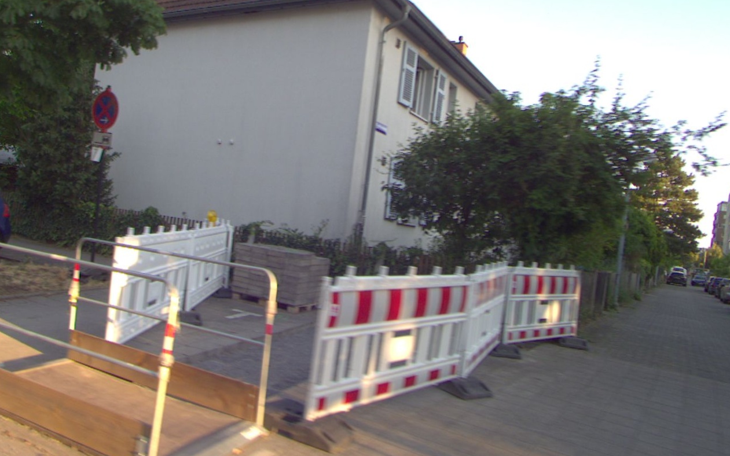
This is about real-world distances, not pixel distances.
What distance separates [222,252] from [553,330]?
503 cm

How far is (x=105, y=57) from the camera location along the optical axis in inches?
314

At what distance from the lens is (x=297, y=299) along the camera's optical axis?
8.34 m

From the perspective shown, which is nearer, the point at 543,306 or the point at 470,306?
the point at 470,306

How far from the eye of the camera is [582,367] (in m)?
7.54

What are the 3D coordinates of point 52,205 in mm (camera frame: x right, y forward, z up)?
(-7343, 12817, 522)

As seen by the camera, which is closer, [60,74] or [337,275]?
[60,74]

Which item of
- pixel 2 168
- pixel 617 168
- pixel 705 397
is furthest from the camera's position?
pixel 2 168

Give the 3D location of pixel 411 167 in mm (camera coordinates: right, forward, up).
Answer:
(804, 10214, 1029)

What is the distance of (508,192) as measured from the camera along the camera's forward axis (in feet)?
28.9

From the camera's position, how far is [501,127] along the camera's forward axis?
879cm

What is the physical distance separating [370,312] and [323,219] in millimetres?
7731

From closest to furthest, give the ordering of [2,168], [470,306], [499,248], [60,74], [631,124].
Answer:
[470,306]
[60,74]
[631,124]
[499,248]
[2,168]

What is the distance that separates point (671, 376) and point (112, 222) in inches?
426

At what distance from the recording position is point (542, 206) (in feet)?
27.5

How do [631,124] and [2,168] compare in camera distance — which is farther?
[2,168]

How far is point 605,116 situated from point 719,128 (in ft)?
4.98

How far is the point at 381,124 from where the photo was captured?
12.6m

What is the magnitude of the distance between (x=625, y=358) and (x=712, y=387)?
1338 millimetres

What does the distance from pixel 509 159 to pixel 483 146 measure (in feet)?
1.93

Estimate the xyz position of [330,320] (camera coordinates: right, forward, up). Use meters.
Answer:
(-0.53, 8.53, -1.34)

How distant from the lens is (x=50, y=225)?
42.8ft

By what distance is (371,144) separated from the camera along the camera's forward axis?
39.3 ft
